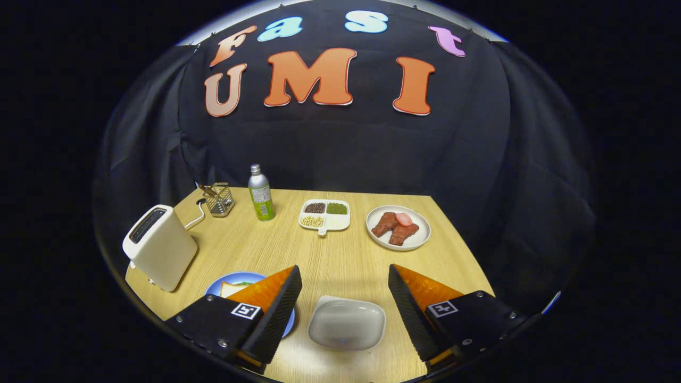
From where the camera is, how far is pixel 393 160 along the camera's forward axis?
71.7 cm

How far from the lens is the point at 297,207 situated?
24.76 inches

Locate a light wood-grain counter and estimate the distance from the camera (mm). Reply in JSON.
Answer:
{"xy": [345, 255], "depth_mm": 438}

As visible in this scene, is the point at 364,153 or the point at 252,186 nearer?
the point at 252,186

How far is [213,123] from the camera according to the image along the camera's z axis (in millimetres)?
659

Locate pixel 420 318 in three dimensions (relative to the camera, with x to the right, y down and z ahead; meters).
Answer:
(0.039, 0.070, 0.061)

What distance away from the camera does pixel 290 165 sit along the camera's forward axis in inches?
30.22

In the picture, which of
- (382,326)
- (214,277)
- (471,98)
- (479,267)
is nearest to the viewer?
(382,326)

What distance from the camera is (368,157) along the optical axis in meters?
0.718

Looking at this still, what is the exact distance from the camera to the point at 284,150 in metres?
0.724

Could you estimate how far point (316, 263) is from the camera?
1.338 ft

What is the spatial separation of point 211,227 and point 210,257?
0.157 m

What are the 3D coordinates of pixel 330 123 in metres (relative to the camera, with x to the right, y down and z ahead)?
(-0.056, -0.348, 0.638)

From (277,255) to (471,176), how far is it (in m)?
0.902

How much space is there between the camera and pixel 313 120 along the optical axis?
635 millimetres

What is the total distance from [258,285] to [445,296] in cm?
12.3

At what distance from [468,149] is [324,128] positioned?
661 millimetres
